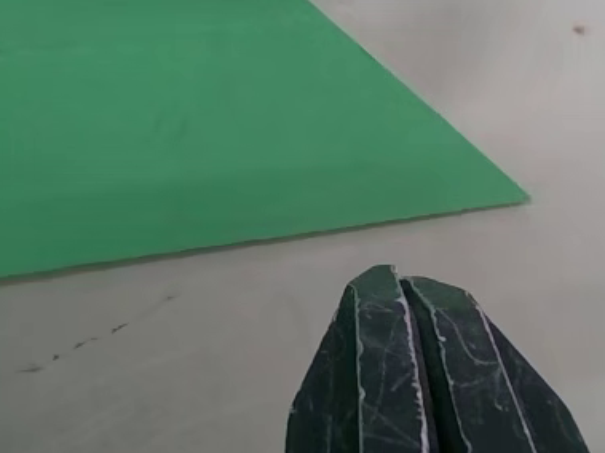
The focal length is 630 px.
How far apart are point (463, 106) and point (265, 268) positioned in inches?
2.72

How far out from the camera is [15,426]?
110mm

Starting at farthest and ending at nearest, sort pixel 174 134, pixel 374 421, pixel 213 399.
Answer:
pixel 174 134 > pixel 213 399 > pixel 374 421

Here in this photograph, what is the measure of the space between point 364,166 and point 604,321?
0.062m

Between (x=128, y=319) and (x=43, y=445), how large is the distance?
0.96 inches

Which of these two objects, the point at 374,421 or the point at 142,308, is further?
the point at 142,308

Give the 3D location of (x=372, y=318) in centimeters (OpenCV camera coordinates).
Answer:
(0.8, 1.1, 7.5)

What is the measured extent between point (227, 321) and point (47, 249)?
0.037 m

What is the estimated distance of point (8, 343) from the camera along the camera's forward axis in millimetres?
116

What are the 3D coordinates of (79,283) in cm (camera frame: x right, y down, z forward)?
(-4.2, 1.1, 12.1)

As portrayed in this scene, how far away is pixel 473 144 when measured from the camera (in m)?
0.151

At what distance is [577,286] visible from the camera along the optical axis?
133 mm

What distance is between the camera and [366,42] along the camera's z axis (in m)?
0.163

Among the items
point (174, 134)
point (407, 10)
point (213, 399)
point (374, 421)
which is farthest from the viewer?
point (407, 10)

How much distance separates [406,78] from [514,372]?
0.105 meters

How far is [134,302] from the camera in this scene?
4.71 inches

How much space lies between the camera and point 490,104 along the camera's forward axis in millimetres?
157

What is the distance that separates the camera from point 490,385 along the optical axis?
0.214 ft

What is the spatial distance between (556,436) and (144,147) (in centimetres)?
10.2

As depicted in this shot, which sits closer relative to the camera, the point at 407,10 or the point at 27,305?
the point at 27,305

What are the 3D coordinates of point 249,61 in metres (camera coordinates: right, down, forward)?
(-0.012, -0.039, 0.147)

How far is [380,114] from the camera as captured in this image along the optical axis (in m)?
0.152
